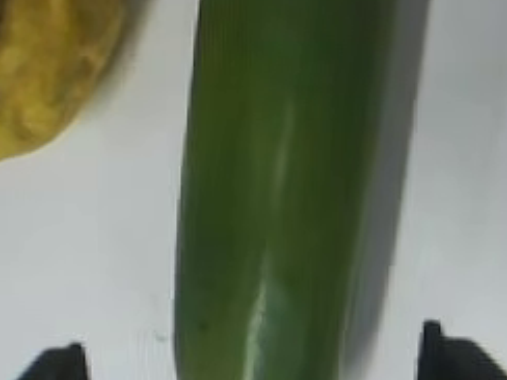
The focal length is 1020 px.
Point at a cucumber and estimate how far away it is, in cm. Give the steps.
Location: (287, 88)
Endpoints: (191, 91), (379, 113)
Apparent span = sqrt((379 - 191)^2 + (113 - 91)^2) = 189 px
Actual span ≈ 4.0 cm
Distance from the camera = focal length * actual span / apparent span = 1020 * 4.0 / 189 = 21.6 cm
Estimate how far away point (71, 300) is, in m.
0.275
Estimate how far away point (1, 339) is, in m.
0.286
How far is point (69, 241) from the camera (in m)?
0.275
